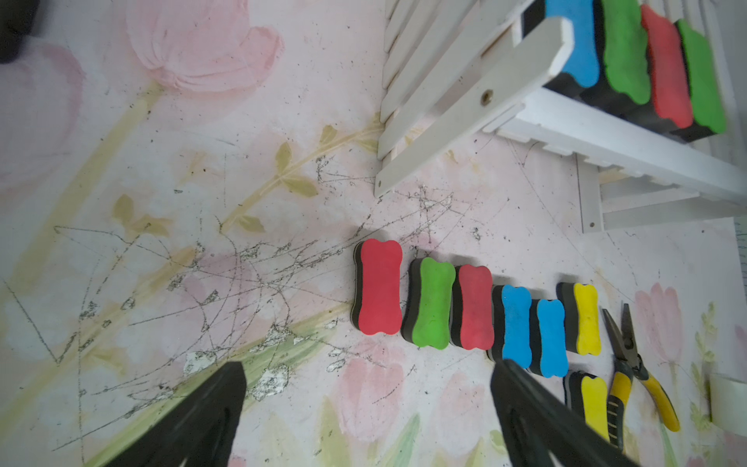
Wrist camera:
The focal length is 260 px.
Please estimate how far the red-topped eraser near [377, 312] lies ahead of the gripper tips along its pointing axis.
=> About 96 millimeters along the axis.
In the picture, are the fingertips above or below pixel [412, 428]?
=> The fingertips appear above pixel [412, 428] in the picture.
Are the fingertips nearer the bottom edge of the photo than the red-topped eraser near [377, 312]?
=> Yes.
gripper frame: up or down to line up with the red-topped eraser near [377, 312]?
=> Move down.
